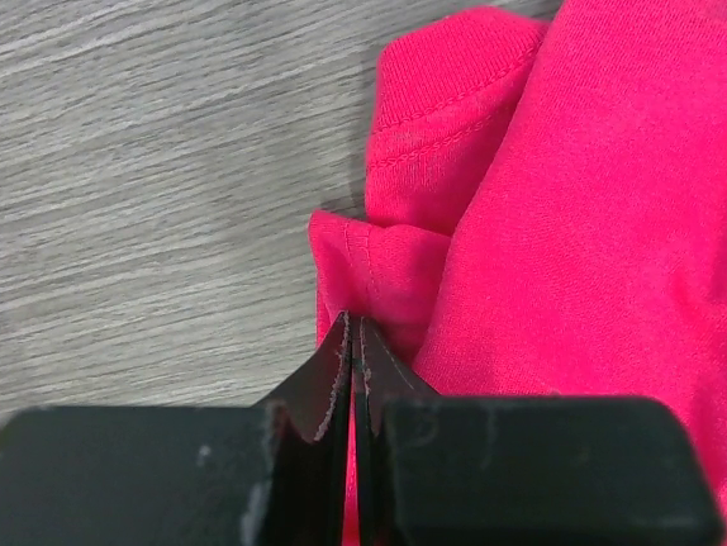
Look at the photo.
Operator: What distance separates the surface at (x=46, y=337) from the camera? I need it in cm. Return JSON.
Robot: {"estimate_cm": 16.9}
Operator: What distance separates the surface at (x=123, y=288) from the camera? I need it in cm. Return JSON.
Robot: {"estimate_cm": 16.0}
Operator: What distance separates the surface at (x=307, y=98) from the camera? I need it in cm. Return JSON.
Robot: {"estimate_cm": 13.7}
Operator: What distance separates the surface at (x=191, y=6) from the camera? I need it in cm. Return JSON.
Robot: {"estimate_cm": 13.4}
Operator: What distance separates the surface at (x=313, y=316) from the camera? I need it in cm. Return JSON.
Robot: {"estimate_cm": 15.5}
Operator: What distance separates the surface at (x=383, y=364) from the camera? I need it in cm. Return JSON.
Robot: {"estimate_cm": 10.5}
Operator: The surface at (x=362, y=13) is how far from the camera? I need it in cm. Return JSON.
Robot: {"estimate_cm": 13.0}
